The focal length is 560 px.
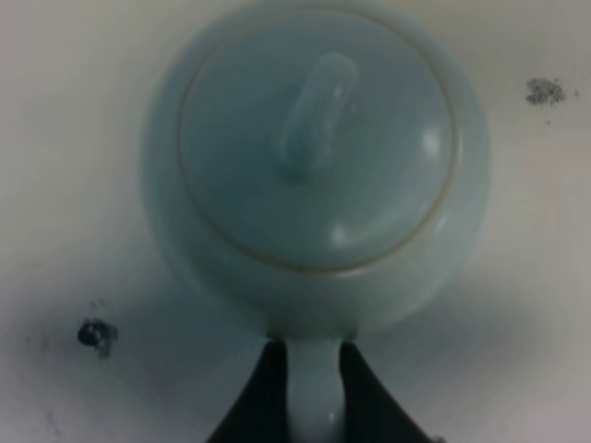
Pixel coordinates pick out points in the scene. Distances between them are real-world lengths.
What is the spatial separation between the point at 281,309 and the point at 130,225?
5.1 cm

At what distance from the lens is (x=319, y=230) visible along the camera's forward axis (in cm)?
16.3

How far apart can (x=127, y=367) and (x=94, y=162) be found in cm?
6.2

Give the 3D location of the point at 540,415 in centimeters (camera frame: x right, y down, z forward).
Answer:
(7.3, 5.8, 17.2)

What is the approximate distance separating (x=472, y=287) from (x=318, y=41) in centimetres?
8.8

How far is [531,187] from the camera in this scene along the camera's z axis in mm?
174

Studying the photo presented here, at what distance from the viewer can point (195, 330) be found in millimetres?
167

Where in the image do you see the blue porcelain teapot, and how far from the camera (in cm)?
[314,157], 16.4 cm

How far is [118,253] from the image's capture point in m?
0.167

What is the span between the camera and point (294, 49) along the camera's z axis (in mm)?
167

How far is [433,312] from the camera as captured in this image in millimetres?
171

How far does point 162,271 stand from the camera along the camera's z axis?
167 millimetres

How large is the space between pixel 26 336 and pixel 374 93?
0.125 metres

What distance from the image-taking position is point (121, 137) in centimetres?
16.8

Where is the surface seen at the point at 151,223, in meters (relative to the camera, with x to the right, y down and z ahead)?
(-0.044, -0.001, 0.167)
